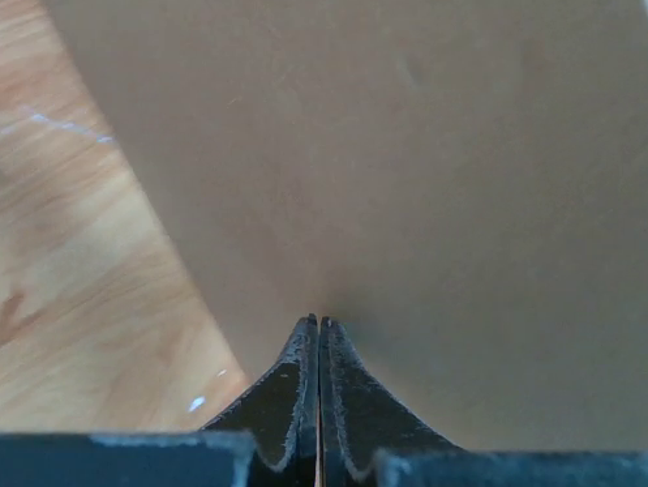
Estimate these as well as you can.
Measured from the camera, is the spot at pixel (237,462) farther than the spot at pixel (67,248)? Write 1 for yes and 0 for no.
0
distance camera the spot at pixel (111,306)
194 millimeters
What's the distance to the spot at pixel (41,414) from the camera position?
172 millimeters
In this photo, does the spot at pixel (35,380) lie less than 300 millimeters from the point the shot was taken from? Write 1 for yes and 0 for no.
1
